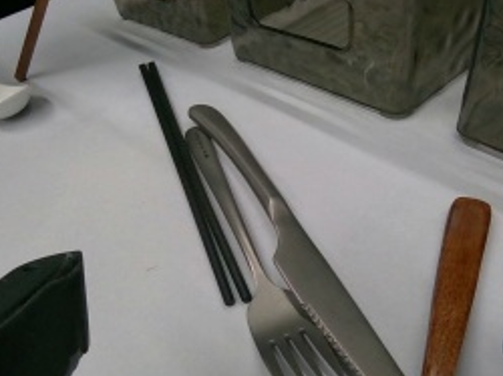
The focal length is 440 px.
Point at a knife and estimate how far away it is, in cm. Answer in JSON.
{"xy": [332, 310], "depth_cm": 16.4}
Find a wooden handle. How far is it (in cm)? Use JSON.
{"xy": [447, 298], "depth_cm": 15.7}
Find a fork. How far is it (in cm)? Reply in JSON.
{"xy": [284, 334], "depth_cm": 16.4}
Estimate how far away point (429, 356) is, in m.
0.143
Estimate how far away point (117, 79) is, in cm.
34.0
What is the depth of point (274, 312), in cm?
17.1
